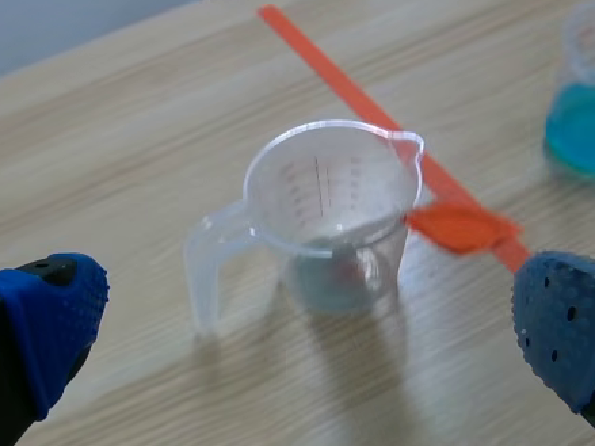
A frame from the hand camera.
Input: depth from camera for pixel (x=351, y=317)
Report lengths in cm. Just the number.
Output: 32.7
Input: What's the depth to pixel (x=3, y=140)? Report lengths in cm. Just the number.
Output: 47.3
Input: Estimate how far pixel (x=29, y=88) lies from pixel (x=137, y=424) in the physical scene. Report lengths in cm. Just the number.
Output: 37.8
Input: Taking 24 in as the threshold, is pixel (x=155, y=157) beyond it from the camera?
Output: No.
